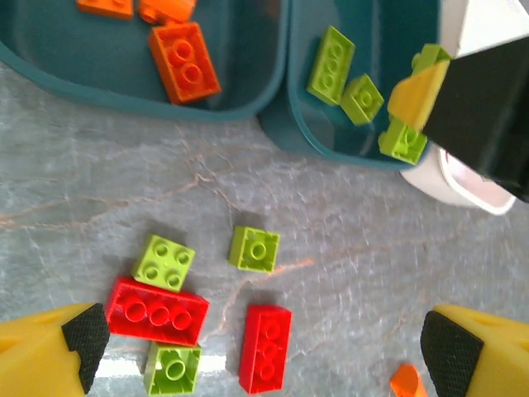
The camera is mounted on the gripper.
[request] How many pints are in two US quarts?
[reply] There are four US pints in two US quarts.
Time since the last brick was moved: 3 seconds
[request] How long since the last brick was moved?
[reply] The last brick was moved 3 seconds ago.
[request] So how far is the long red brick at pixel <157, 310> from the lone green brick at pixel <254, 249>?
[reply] 3.3 inches
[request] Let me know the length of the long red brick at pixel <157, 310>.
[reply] 2.6 inches
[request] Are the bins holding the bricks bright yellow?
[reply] No, they are dark teal.
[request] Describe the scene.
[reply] Toy bricks with studs lie on a grey, marble-patterned surface, in red and green, with an orange piece near the bottom edge. Teal containers at the top hold orange and green bricks, and a white container sits to the right. Yellow and black gripper parts show at the edges of the view.
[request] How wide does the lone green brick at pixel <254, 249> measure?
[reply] 1.5 inches
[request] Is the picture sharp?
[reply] It is a little soft overall, though the main objects are still easy to make out.
